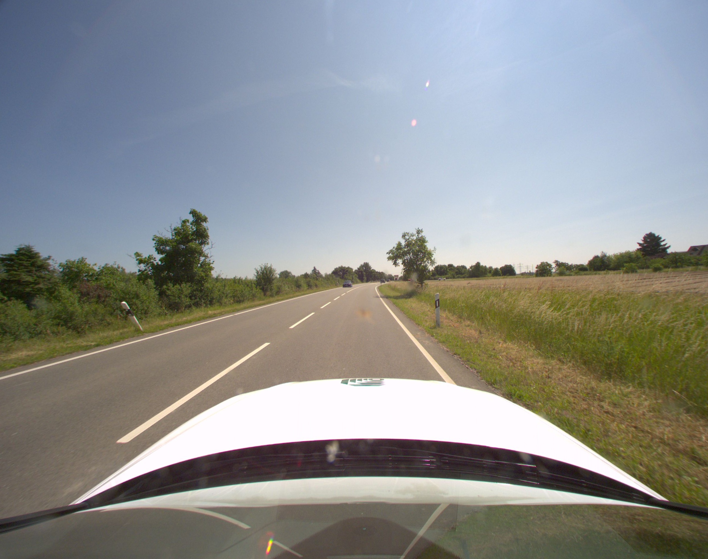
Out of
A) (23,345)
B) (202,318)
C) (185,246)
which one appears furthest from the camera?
(185,246)

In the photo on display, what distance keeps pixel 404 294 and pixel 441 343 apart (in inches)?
780

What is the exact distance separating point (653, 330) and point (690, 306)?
287 cm

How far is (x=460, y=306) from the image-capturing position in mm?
10766

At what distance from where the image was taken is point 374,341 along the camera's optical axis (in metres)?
6.56

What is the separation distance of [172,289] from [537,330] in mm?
16681

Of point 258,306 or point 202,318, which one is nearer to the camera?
point 202,318

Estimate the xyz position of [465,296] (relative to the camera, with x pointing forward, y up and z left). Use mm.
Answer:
(12732, -887, -5096)

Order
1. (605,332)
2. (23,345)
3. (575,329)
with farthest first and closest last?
(23,345) > (575,329) > (605,332)

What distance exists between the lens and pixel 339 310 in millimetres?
13176

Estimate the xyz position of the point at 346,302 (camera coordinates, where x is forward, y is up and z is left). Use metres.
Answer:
(17.91, -1.62, 0.83)

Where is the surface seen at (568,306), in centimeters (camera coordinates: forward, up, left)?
(710, -76, -562)

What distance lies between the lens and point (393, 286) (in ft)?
135

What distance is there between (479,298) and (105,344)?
1192 centimetres

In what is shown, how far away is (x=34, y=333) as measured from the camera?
25.5 ft

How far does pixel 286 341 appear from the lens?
21.8 feet

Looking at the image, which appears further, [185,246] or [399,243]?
[399,243]

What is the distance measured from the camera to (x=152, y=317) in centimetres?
1037

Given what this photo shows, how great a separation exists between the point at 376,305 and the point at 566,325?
11169mm

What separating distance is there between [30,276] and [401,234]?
49.6 m

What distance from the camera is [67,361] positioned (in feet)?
16.9

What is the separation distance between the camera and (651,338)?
14.6 ft
